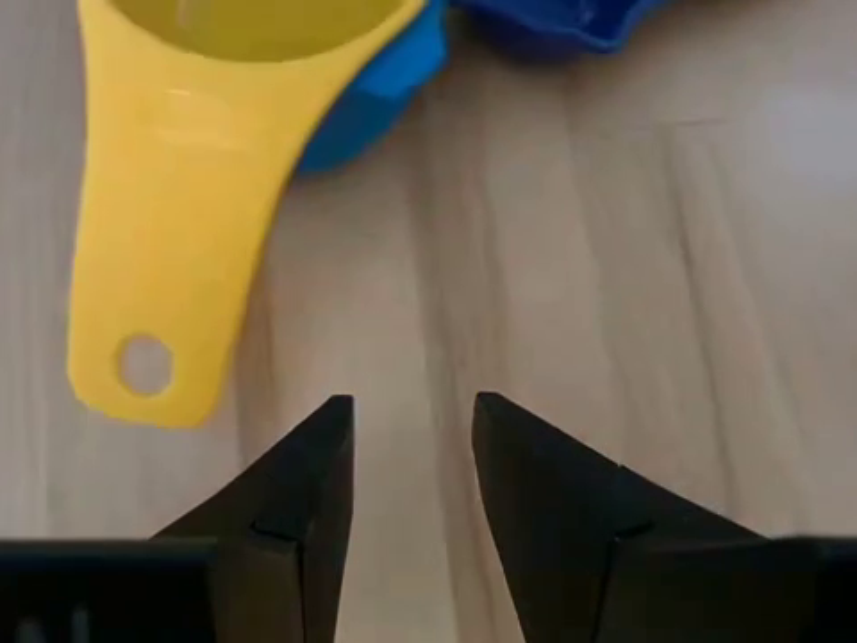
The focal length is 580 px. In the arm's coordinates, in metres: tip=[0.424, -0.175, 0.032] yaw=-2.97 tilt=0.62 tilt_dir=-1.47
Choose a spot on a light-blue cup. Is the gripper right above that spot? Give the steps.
Light-blue cup: pixel (379, 95)
Where the gripper would land: (401, 440)
Error right in the picture ≈ -0.009 m
Error up in the picture ≈ 0.059 m
Picture right, in the arm's axes = (cos(yaw), sin(yaw)) = (cos(-2.97), sin(-2.97)) = (-0.985, -0.171)
Picture up, in the arm's axes = (-sin(yaw), cos(yaw)) = (0.171, -0.985)
Move = error right × picture right + error up × picture up = -0.009 × (-0.985, -0.171) + 0.059 × (0.171, -0.985) = (0.019, -0.057) m
Goal = tip + move = (0.424, -0.175) + (0.019, -0.057) = (0.443, -0.232) m
Length of the move = √(0.019² + (-0.057)²) = 0.060 m
Lined up (within 0.02 m)? 0.060 ≥ 0.02, so no
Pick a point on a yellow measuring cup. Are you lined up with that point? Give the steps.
Yellow measuring cup: pixel (220, 74)
Where the gripper would land: (401, 440)
Error right in the picture ≈ -0.037 m
Error up in the picture ≈ 0.058 m
Picture right, in the arm's axes = (cos(yaw), sin(yaw)) = (cos(-2.97), sin(-2.97)) = (-0.985, -0.171)
Picture up, in the arm's axes = (-sin(yaw), cos(yaw)) = (0.171, -0.985)
Move = error right × picture right + error up × picture up = -0.037 × (-0.985, -0.171) + 0.058 × (0.171, -0.985) = (0.046, -0.051) m
Goal = tip + move = (0.424, -0.175) + (0.046, -0.051) = (0.470, -0.226) m
Length of the move = √(0.046² + (-0.051)²) = 0.069 m
Lined up (within 0.02 m)? 0.069 ≥ 0.02, so no
